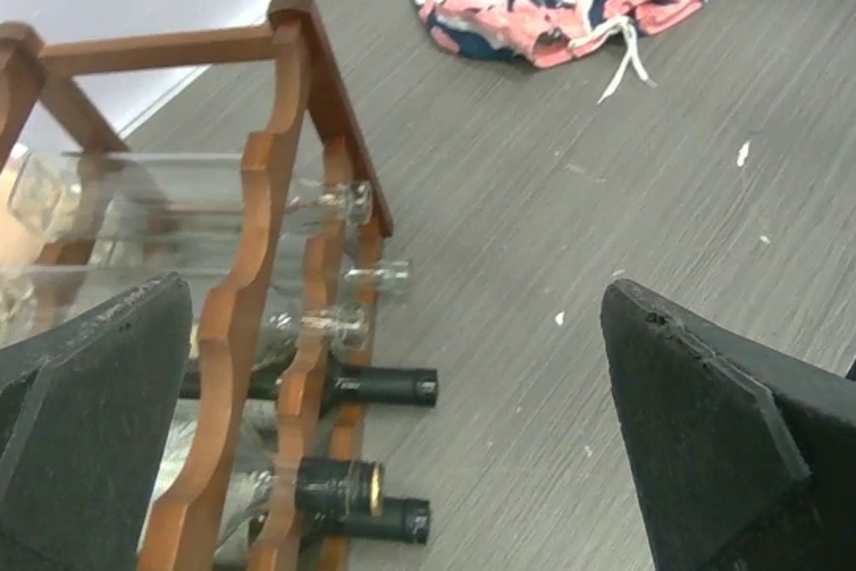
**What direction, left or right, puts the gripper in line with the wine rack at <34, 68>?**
It's left for the wine rack at <34, 68>.

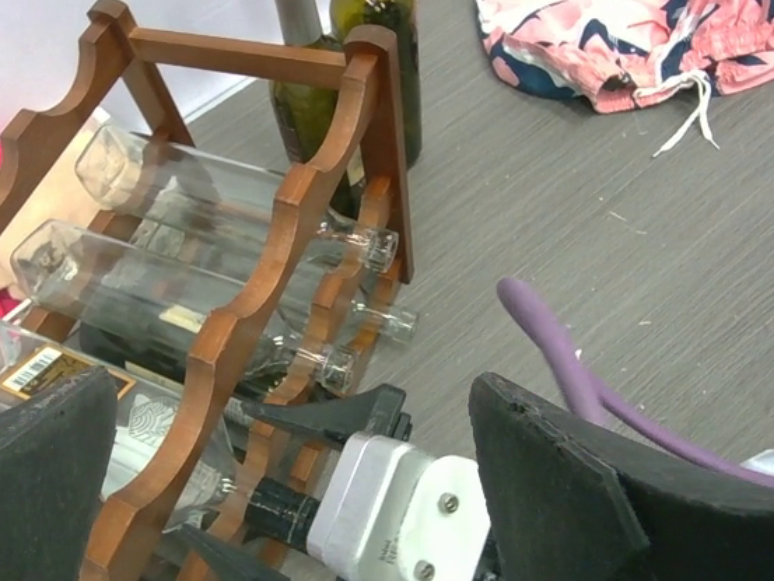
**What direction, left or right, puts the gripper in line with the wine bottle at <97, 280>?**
It's left for the wine bottle at <97, 280>.

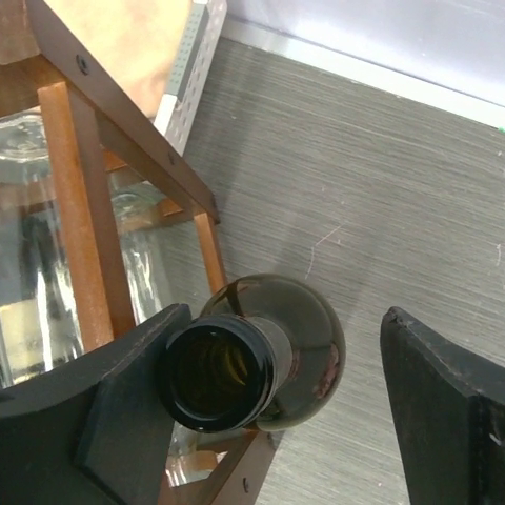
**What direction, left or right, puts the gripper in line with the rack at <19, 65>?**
It's left for the rack at <19, 65>.

